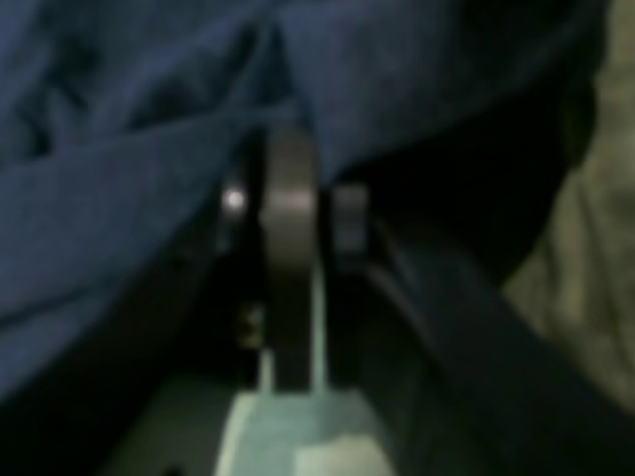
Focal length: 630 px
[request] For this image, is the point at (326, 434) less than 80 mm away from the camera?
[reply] no
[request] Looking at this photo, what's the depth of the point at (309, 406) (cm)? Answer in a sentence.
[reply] The depth of the point at (309, 406) is 12.5 cm.
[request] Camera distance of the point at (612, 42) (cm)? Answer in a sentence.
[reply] The point at (612, 42) is at a depth of 11.1 cm.
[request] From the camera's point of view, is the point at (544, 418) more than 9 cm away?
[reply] no
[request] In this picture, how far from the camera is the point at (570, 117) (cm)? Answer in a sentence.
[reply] From the viewpoint of this photo, the point at (570, 117) is 11.0 cm away.
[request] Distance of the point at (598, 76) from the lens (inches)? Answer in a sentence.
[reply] The distance from the camera to the point at (598, 76) is 4.3 in.
